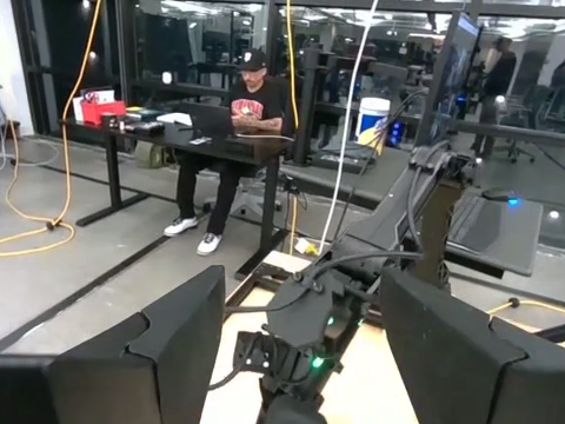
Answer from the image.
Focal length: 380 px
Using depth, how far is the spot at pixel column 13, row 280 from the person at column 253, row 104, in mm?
1998 mm.
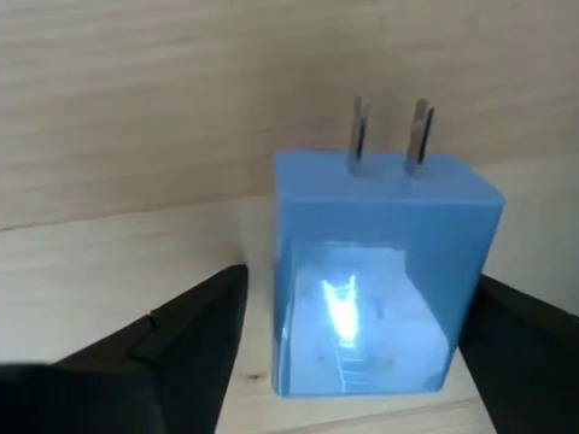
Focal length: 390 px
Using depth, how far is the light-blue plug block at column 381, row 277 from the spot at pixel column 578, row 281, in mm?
81 mm.
